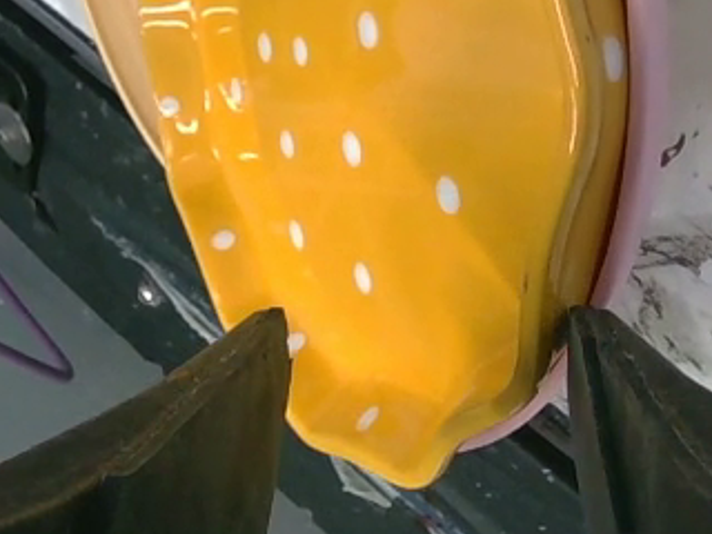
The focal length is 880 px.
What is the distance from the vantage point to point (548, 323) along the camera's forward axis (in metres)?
0.154

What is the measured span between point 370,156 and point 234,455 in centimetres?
9.7

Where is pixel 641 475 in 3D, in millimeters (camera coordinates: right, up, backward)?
(32, -23, -95)

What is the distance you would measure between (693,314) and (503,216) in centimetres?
8.6

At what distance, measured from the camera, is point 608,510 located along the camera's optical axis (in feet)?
0.390

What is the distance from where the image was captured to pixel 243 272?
259 mm

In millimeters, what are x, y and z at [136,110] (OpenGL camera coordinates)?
(-71, 52, -292)

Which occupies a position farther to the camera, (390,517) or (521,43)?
(390,517)

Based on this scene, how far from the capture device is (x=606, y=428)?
118mm

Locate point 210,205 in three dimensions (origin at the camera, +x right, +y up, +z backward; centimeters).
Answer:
(-4.2, 1.8, -26.3)

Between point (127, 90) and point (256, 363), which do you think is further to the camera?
point (127, 90)

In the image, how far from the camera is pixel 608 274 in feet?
0.505

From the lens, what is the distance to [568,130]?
13.9cm

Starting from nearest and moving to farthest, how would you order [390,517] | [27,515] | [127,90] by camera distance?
[27,515], [127,90], [390,517]

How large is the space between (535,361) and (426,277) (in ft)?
0.136

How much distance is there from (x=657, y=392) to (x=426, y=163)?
92 mm

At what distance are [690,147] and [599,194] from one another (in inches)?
2.62

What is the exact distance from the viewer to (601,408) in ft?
0.402

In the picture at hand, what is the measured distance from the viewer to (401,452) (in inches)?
7.52

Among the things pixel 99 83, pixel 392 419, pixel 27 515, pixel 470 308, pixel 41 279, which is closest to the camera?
pixel 27 515

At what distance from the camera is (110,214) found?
15.88 inches

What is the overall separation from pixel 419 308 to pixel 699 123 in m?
0.078

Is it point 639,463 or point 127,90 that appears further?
point 127,90
